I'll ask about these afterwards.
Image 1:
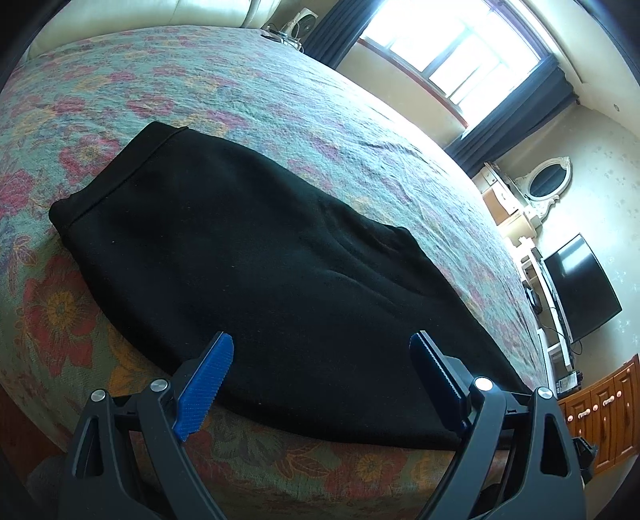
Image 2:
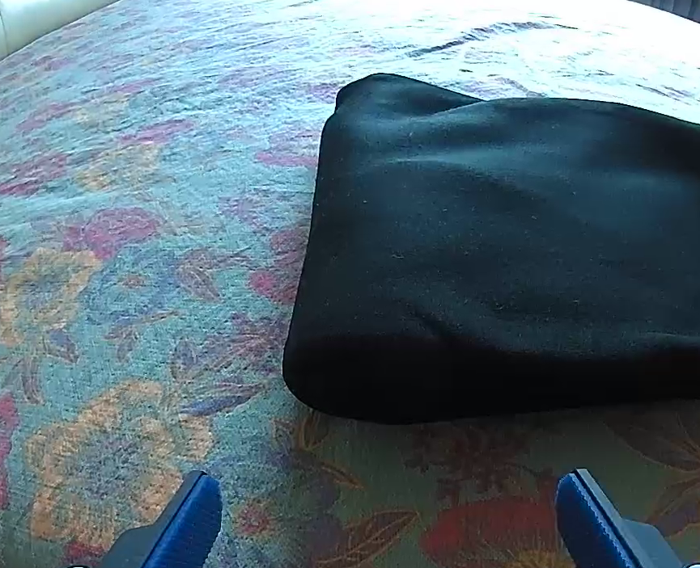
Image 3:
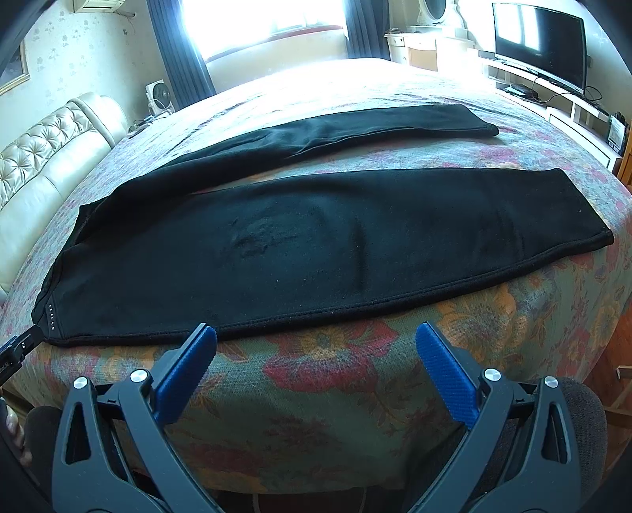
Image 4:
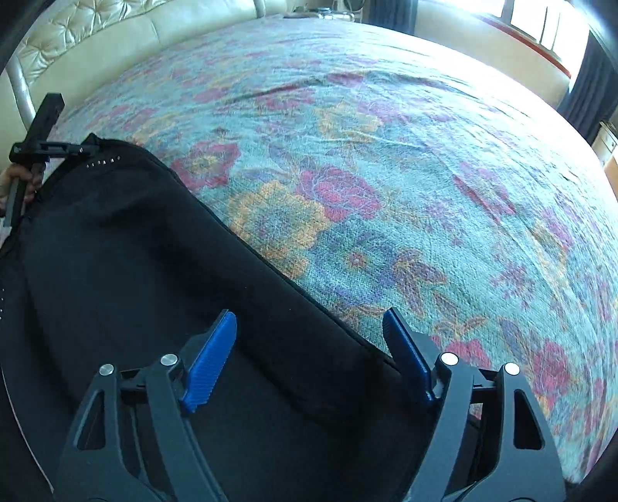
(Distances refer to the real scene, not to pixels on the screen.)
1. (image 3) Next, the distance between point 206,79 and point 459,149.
319.6 cm.
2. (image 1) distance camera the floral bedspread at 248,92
35.2 cm.
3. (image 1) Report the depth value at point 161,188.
13.9 cm.
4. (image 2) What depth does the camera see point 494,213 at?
19.0 cm.
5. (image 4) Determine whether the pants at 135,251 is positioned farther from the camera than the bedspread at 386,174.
No.
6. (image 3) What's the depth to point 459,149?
25.4 cm.
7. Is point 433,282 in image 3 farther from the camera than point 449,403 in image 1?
Yes.
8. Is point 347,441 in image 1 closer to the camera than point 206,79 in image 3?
Yes.
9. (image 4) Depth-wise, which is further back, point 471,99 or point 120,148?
Point 471,99.
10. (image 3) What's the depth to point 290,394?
11.8 cm.
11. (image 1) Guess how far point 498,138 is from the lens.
222.7 cm.
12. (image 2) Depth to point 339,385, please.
15.3 cm.
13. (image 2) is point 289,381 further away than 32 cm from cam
No.
